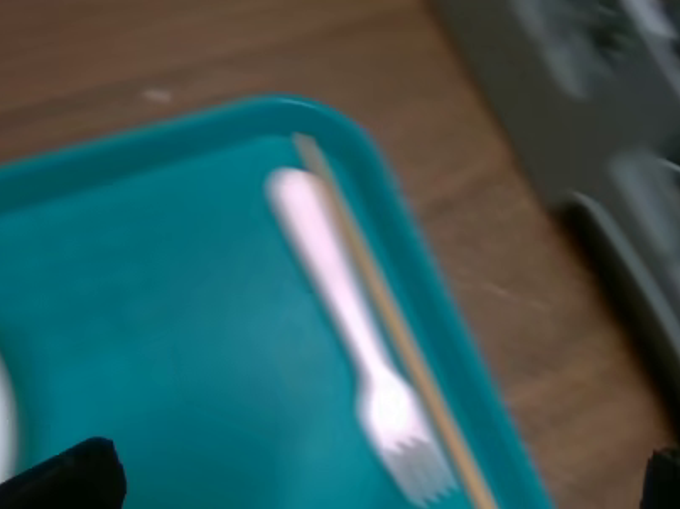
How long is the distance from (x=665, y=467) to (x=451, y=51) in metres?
0.272

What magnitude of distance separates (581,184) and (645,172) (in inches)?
1.37

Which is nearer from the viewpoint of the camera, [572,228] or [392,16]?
[572,228]

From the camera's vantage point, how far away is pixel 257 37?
0.960 ft

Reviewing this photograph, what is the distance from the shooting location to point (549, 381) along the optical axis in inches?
10.29

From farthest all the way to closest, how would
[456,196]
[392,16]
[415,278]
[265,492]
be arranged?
[392,16]
[456,196]
[415,278]
[265,492]

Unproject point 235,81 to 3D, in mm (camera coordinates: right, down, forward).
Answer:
(-52, -86, 283)

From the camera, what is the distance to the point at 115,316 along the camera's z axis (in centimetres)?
23.8

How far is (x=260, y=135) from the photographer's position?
270 mm

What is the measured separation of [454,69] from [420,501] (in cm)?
22.6

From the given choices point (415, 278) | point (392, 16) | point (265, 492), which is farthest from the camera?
point (392, 16)

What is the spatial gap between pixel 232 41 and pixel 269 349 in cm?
16.0

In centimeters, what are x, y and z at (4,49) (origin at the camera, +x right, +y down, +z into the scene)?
(-15.5, -9.5, 26.9)

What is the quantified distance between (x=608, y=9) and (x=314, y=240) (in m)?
0.157

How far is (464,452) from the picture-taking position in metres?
0.242

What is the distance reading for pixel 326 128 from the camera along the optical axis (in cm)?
26.9

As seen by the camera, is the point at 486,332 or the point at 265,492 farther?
the point at 486,332

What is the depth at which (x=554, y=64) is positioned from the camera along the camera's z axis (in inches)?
9.83

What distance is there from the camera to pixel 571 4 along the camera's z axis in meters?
0.231

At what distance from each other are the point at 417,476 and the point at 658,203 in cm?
16.1

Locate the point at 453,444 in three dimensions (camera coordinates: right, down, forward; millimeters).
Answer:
(51, 86, 242)

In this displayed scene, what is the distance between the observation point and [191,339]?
24.0 cm

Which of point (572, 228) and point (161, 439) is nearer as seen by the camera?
point (161, 439)
